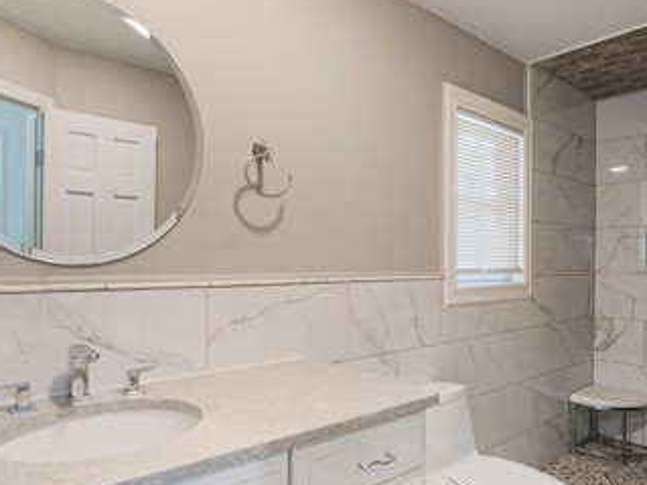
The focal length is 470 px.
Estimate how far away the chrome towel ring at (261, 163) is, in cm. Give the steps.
Edges: (251, 144), (288, 192)
Physical size ≈ 19.9 cm
Apparent size = √((288 − 251)² + (192 − 144)²) = 61 px
Depth = focal length × physical size ÷ apparent size = 470 × 19.9 ÷ 61 = 153.3 cm
